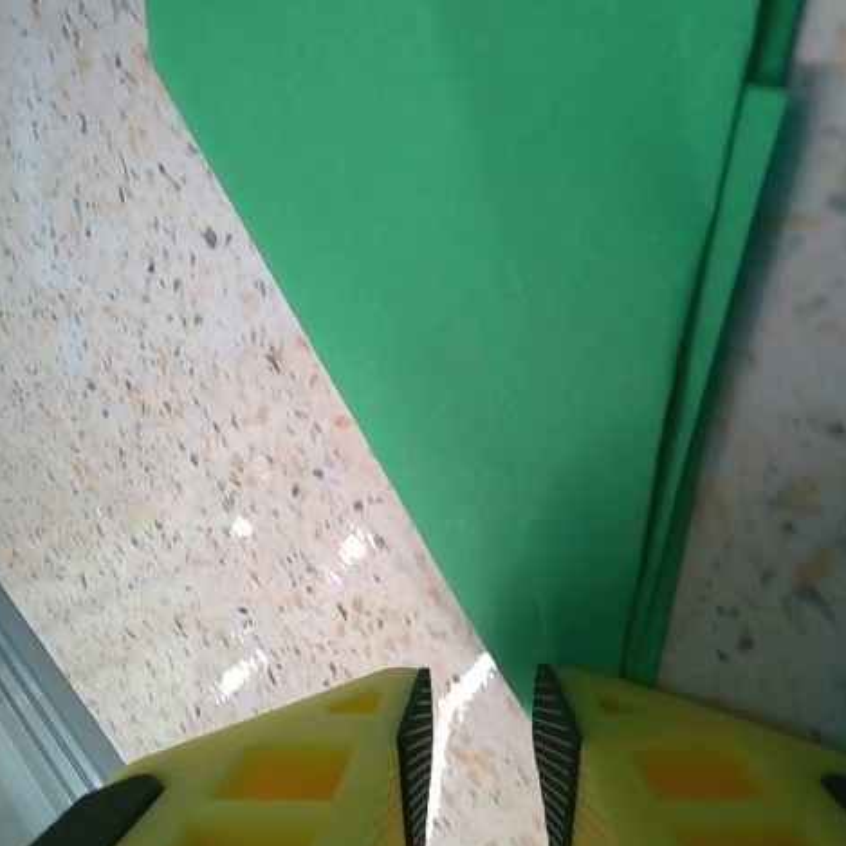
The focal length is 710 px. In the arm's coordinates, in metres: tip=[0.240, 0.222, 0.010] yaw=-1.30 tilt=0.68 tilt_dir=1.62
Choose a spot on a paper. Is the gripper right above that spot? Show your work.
Paper: pixel (493, 271)
Spot straight below the gripper: (511, 682)
Error right in the image: about -0.001 m
Error up in the image: about 0.055 m
Image right, in the arm's axes = (cos(yaw), sin(yaw)) = (cos(-1.30), sin(-1.30)) = (0.267, -0.964)
Image up, in the arm's axes = (-sin(yaw), cos(yaw)) = (0.964, 0.267)
Move = error right * image right + error up * image up = -0.001 * (0.267, -0.964) + 0.055 * (0.964, 0.267) = (0.053, 0.016) m
Target = tip + move = (0.240, 0.222) + (0.053, 0.016) = (0.293, 0.238) m
Distance to move = sqrt(0.053^2 + 0.016^2) = 0.055 m
Lined up (within 0.02 m)? 0.055 >= 0.02, so no
